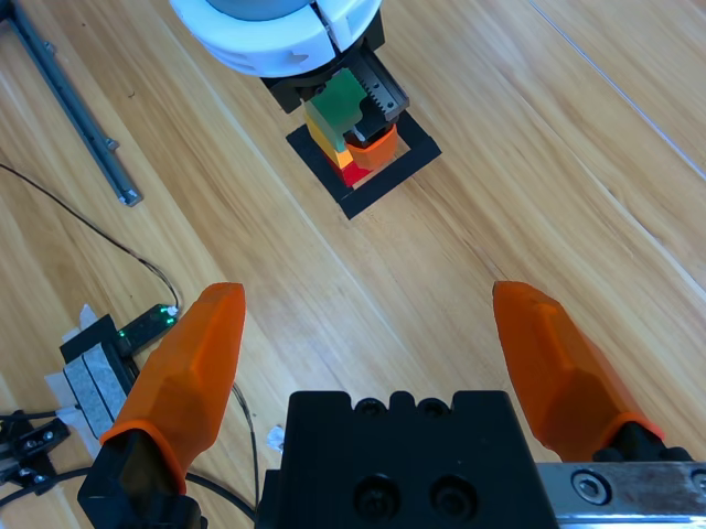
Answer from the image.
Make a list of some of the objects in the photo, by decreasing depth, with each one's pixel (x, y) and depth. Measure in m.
- black square frame: [423, 149]; 0.386 m
- red block: [352, 173]; 0.368 m
- yellow block: [343, 159]; 0.334 m

